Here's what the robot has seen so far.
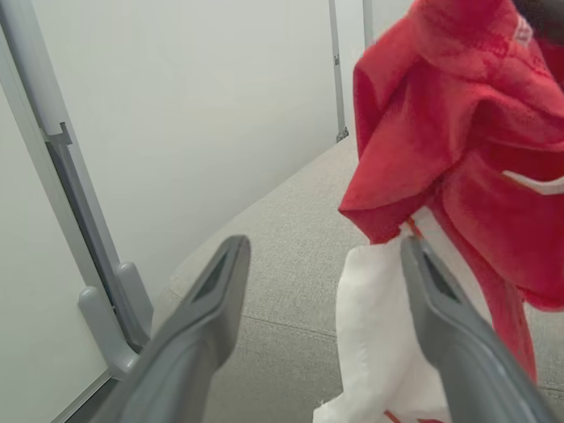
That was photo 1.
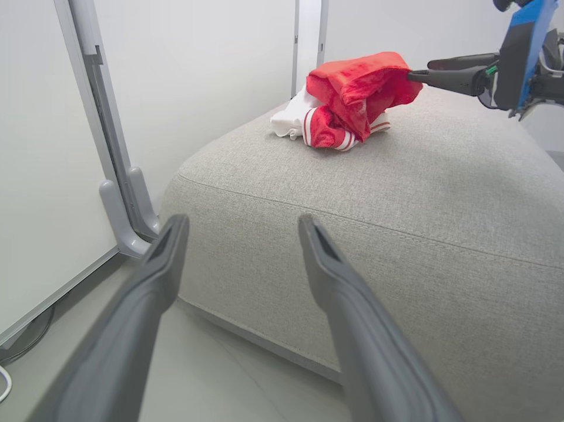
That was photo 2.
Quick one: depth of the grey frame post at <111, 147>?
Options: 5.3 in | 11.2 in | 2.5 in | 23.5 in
23.5 in
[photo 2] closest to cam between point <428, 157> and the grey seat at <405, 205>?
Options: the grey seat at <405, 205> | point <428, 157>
the grey seat at <405, 205>
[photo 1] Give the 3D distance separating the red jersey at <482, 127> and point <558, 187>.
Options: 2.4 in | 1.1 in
1.1 in
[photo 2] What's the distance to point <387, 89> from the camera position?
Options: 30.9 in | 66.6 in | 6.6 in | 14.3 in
14.3 in
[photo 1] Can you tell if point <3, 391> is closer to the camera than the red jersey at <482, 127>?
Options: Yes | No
No
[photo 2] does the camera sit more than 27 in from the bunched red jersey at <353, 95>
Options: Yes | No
No
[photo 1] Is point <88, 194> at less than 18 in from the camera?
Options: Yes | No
No
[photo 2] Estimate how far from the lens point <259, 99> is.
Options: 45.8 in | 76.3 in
45.8 in
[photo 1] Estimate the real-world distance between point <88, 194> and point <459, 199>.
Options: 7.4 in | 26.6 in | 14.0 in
26.6 in
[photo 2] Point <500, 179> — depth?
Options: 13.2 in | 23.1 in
13.2 in
